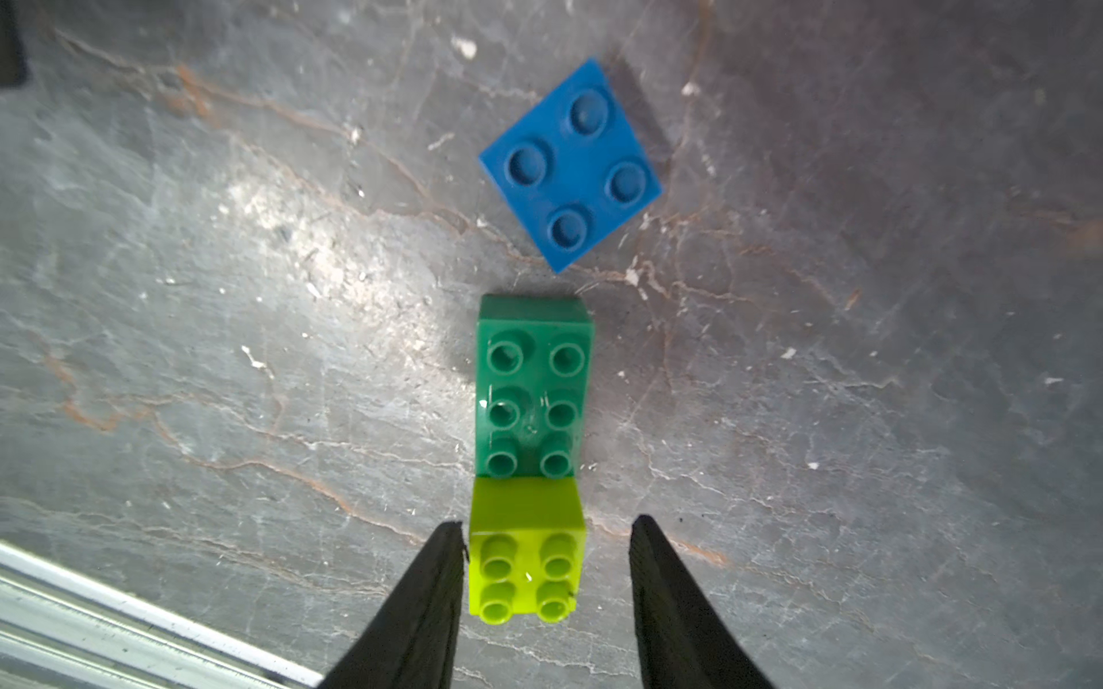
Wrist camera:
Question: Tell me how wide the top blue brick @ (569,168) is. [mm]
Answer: Around 31 millimetres.

